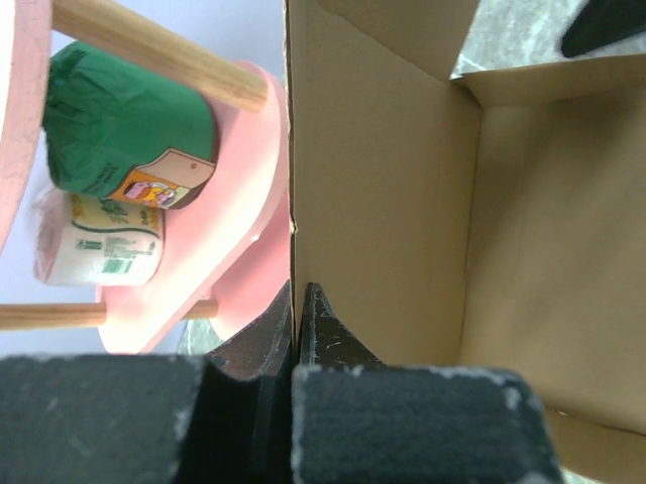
> If I'm looking through this camera, how far away is the spot at 76,203?
35.3 cm
> Where along the depth axis is the spot at 139,102, counting from the camera?
29.4 cm
> I'd like the distance from the camera to the spot at 438,372.
3.4 cm
> Need to know if the spot at 600,370 is further from the camera than the spot at 381,234.
yep
